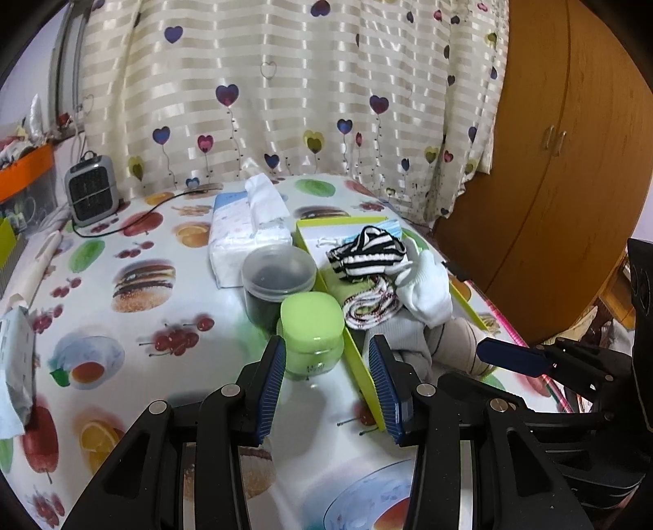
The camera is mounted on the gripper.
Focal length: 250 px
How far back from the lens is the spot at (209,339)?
about 22.0 centimetres
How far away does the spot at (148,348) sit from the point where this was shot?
about 19.6 centimetres
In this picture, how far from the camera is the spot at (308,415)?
about 18.1 centimetres
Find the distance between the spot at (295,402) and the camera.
about 18.8 centimetres
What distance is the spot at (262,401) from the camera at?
about 7.6 centimetres
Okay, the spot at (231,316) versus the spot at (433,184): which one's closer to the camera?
the spot at (231,316)
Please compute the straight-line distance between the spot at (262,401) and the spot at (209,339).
about 17.2 centimetres
